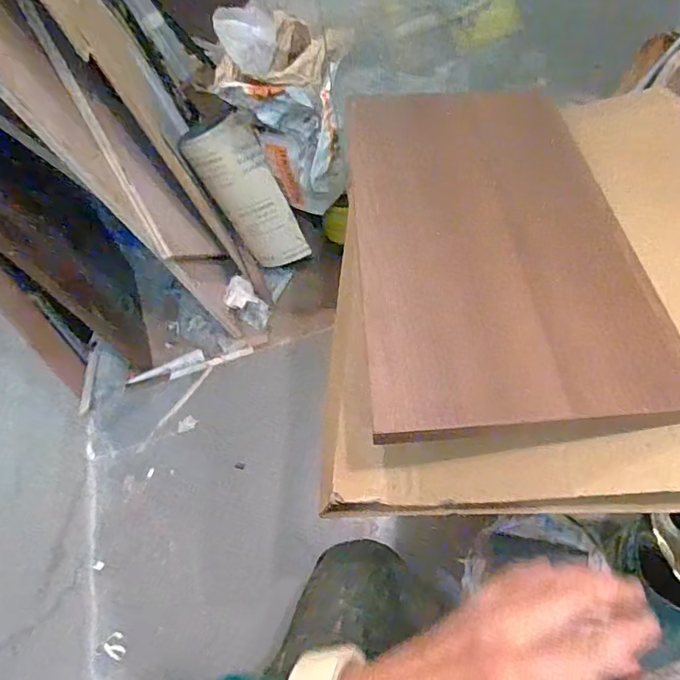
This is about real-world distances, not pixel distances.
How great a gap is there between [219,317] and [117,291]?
245 millimetres

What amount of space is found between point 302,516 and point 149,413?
1.431 feet

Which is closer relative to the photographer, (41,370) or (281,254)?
(41,370)

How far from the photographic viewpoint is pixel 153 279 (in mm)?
1313

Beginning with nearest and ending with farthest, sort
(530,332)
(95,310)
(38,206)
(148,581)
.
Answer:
(530,332) → (148,581) → (38,206) → (95,310)

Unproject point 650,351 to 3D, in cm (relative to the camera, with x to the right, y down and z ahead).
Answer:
(26.0, 0.9, 40.3)

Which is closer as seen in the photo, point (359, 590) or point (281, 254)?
point (359, 590)

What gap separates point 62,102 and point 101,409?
575 mm

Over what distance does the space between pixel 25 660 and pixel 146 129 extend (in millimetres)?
905

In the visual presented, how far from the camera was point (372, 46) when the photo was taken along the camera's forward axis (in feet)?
4.724

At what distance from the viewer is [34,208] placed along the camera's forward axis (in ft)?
3.381

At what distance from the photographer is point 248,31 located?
1.032 meters

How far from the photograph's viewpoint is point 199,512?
3.252 ft

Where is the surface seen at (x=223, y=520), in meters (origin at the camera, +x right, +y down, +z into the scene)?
(-0.208, 0.332, 0.979)

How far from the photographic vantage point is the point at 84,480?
40.99 inches

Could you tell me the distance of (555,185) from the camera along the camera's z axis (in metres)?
0.537

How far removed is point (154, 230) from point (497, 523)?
76.2 cm

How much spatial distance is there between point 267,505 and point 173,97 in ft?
3.508

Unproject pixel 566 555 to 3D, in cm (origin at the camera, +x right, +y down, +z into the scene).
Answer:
(28.3, 26.9, 61.1)

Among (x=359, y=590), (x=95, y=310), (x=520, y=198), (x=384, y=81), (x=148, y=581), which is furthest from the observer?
(x=384, y=81)

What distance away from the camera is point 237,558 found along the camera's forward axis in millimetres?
923

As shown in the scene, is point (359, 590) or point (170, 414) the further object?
point (170, 414)

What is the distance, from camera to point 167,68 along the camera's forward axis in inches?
54.88
